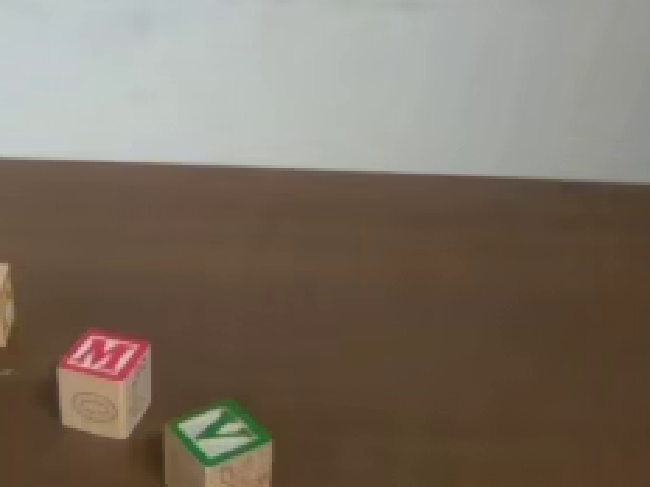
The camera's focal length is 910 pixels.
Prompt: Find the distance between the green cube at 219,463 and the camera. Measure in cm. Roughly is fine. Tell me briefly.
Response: Roughly 32cm.

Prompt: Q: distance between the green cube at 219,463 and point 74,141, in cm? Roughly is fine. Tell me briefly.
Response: About 36cm, straight-line.

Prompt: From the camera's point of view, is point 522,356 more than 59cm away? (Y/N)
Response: N.

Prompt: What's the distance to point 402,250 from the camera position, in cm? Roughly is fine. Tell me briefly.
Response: I'd say 53cm.

